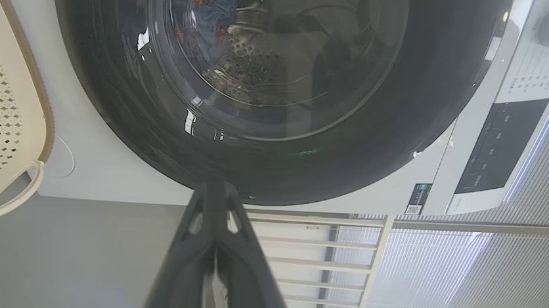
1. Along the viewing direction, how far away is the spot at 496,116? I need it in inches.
16.5 inches.
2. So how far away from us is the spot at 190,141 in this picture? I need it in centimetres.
It's about 41.9 centimetres away.
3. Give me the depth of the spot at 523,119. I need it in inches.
Close to 16.9 inches.
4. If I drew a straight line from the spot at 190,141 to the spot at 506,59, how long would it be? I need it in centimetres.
Roughly 37.6 centimetres.
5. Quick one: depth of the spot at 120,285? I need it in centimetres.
90.4 centimetres from the camera.
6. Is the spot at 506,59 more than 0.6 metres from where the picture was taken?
Nope.
